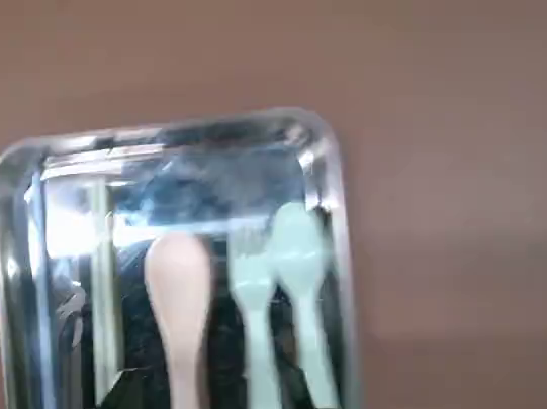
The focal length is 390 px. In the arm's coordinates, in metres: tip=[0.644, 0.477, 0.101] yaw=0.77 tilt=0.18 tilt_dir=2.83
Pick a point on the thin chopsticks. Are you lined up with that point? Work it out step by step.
Thin chopsticks: at (100, 293)
Spot straight below the gripper: (234, 338)
Error right in the picture ≈ -0.085 m
Error up in the picture ≈ 0.028 m
Picture right, in the arm's axes = (cos(yaw), sin(yaw)) = (cos(0.77), sin(0.77)) = (0.718, 0.696)
Picture up, in the arm's axes = (-sin(yaw), cos(yaw)) = (-0.696, 0.718)
Move = error right × picture right + error up × picture up = -0.085 × (0.718, 0.696) + 0.028 × (-0.696, 0.718) = (-0.081, -0.039) m
Target = tip + move = (0.644, 0.477) + (-0.081, -0.039) = (0.563, 0.438) m
Distance to move = √((-0.081)² + (-0.039)²) = 0.090 m
Lined up (within 0.02 m)? 0.090 ≥ 0.02, so no
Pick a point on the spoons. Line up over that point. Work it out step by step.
Spoons: at (180, 303)
Spot straight below the gripper: (234, 338)
Error right in the picture ≈ -0.031 m
Error up in the picture ≈ 0.023 m
Picture right, in the arm's axes = (cos(yaw), sin(yaw)) = (cos(0.77), sin(0.77)) = (0.718, 0.696)
Picture up, in the arm's axes = (-sin(yaw), cos(yaw)) = (-0.696, 0.718)
Move = error right × picture right + error up × picture up = -0.031 × (0.718, 0.696) + 0.023 × (-0.696, 0.718) = (-0.038, -0.005) m
Target = tip + move = (0.644, 0.477) + (-0.038, -0.005) = (0.606, 0.472) m
Distance to move = √((-0.038)² + (-0.005)²) = 0.038 m
Lined up already (within 0.02 m)? 0.038 ≥ 0.02, so no
